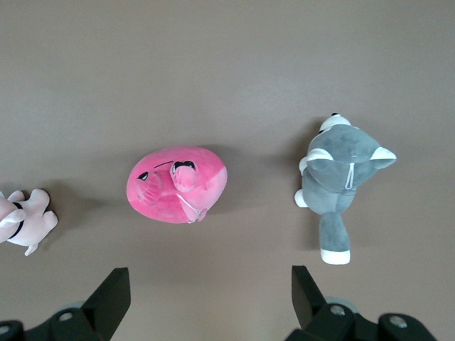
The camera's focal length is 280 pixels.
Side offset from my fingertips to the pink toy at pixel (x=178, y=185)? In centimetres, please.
Left 6.4 cm
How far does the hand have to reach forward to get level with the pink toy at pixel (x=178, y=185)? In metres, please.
Approx. 0.253 m
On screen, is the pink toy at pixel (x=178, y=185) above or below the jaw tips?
Above
